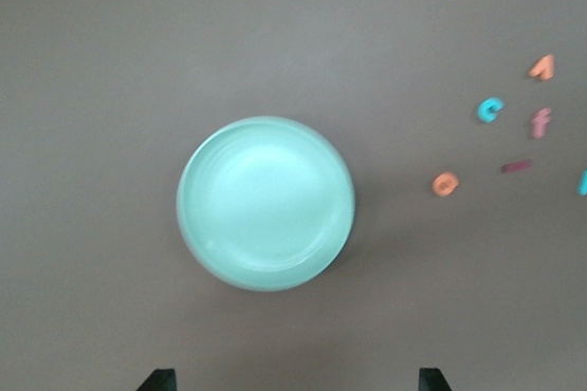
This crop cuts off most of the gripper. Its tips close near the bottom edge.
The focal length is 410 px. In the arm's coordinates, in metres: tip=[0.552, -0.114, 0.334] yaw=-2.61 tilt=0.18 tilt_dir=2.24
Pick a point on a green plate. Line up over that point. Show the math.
Green plate: pixel (266, 202)
Where the gripper would land: (308, 202)
Gap right in the picture ≈ -0.051 m
Gap up in the picture ≈ 0.001 m
Picture right, in the arm's axes = (cos(yaw), sin(yaw)) = (cos(-2.61), sin(-2.61)) = (-0.862, -0.507)
Picture up, in the arm's axes = (-sin(yaw), cos(yaw)) = (0.507, -0.862)
Move = gap right × picture right + gap up × picture up = -0.051 × (-0.862, -0.507) + 0.001 × (0.507, -0.862) = (0.044, 0.025) m
Goal = tip + move = (0.552, -0.114) + (0.044, 0.025) = (0.596, -0.089) m
Length of the move = √(0.044² + 0.025²) = 0.051 m
Lined up before moving (within 0.02 m)? 0.051 ≥ 0.02, so no
